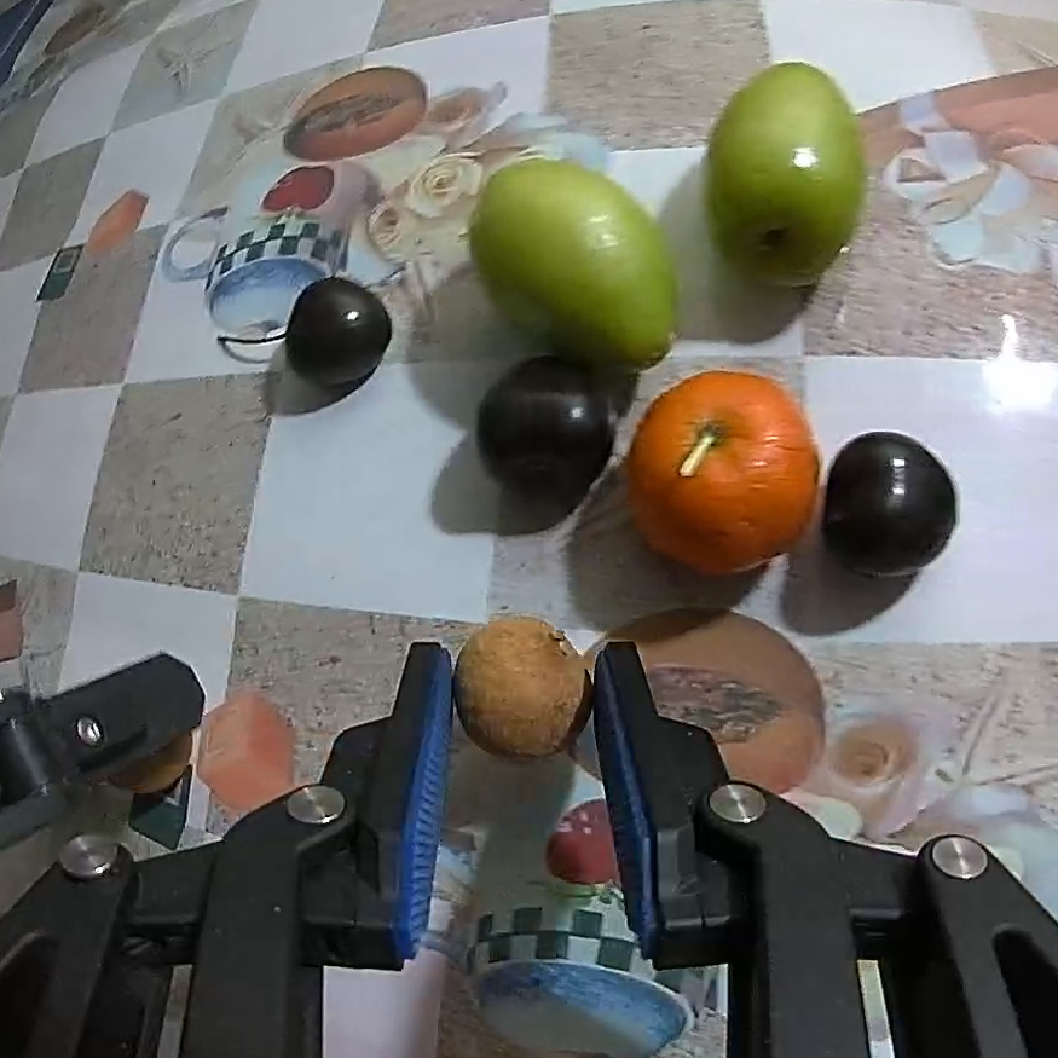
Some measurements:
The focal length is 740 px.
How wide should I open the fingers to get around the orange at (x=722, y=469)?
0.034 m
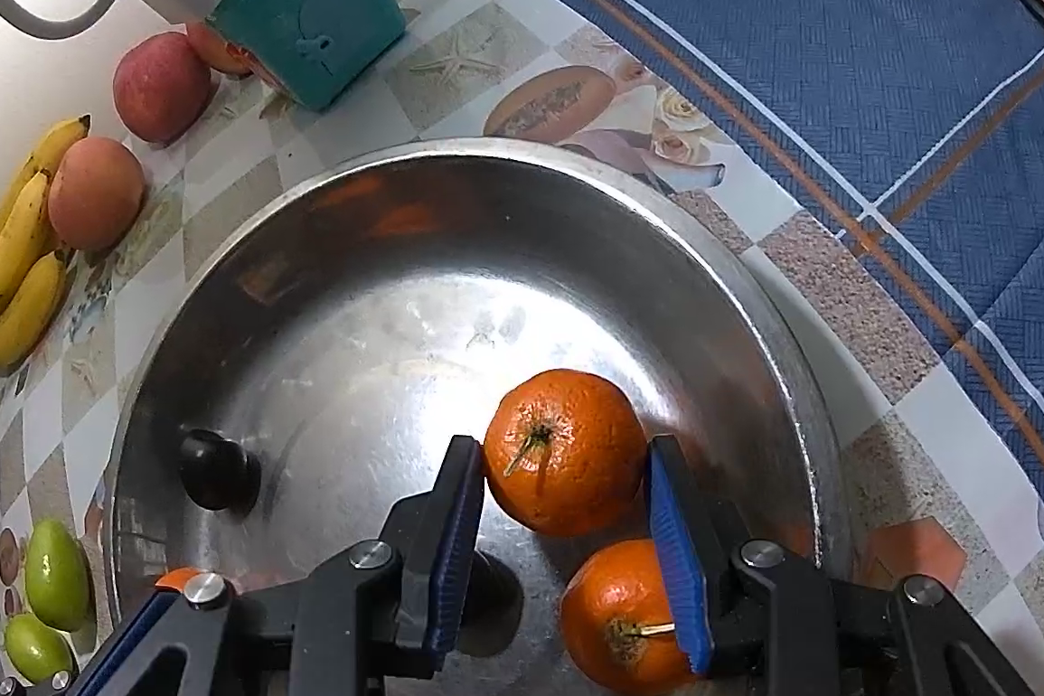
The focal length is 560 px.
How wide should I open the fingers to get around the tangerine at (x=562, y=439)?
0.033 m
